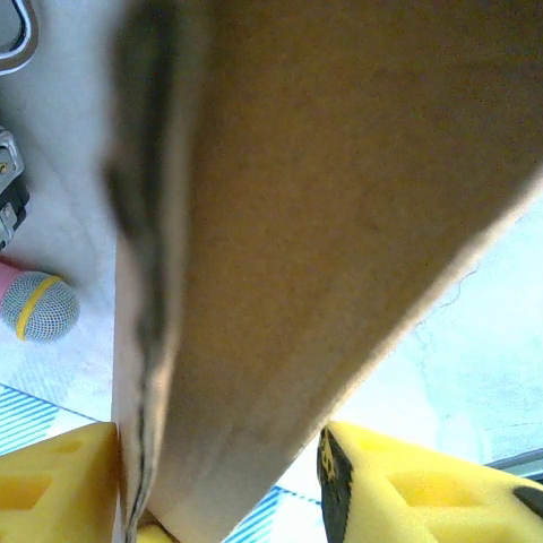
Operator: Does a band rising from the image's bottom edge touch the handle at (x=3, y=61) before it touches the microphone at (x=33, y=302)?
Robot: No.
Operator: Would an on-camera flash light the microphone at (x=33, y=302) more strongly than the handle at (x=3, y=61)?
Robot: No.
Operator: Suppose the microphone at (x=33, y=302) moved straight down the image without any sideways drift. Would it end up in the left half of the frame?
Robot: Yes.
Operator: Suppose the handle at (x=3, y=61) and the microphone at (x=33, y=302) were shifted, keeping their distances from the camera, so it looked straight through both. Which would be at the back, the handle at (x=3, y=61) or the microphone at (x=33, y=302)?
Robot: The microphone.
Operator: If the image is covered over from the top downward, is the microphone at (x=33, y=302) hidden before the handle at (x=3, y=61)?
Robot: No.
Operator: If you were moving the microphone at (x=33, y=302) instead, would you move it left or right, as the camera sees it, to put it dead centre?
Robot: Right.
